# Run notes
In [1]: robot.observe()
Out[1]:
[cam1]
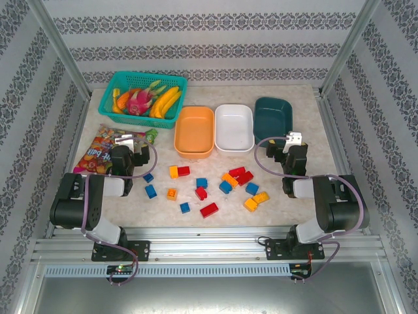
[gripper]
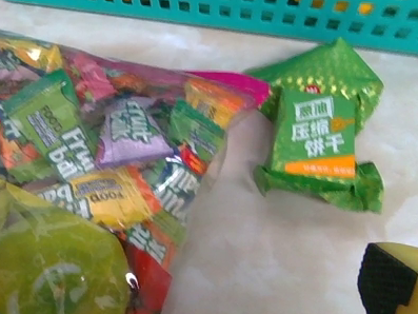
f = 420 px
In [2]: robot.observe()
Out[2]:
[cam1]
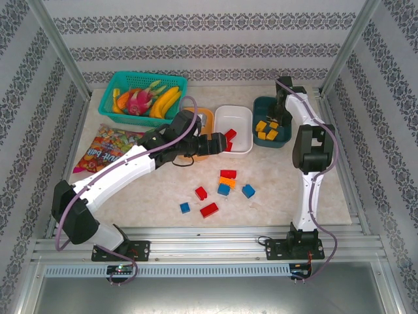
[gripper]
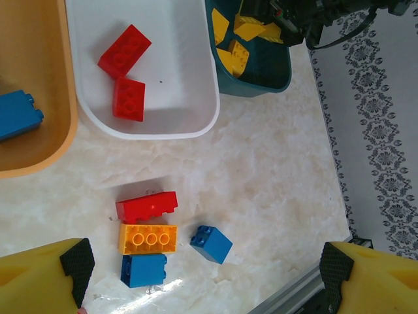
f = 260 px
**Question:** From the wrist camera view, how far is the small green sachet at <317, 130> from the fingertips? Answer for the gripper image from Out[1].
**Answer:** That's about 10.1 centimeters.

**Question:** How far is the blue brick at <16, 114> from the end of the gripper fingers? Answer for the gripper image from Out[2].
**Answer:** The gap is 22.4 centimeters.

